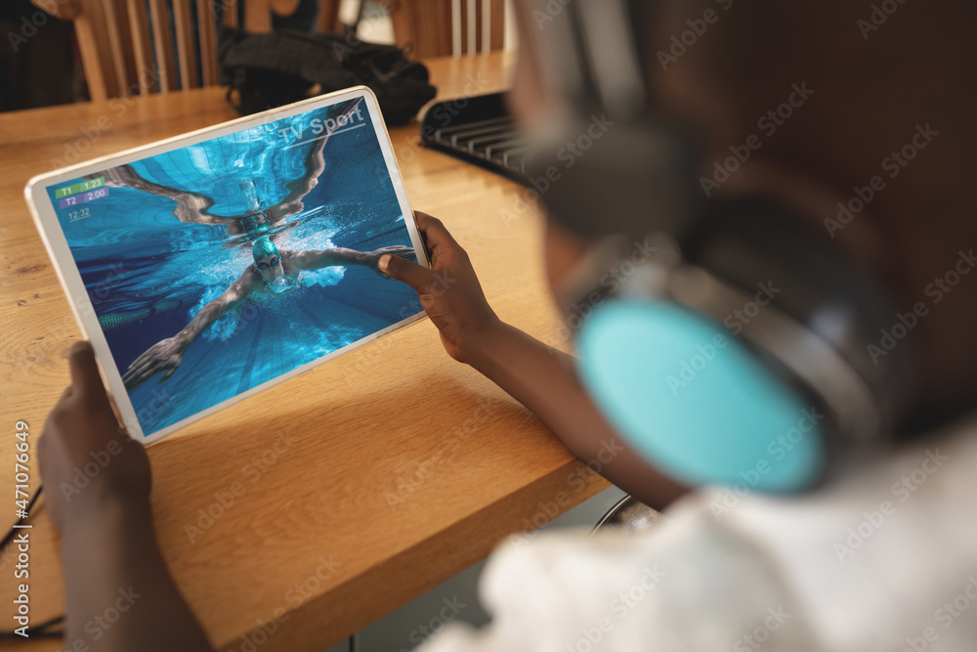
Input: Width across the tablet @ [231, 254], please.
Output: Close to 23.3 cm.
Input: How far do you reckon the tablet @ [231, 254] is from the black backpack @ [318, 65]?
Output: About 62.7 cm apart.
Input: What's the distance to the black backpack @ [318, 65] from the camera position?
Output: About 113.8 cm.
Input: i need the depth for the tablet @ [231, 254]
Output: Its depth is about 58.3 cm.
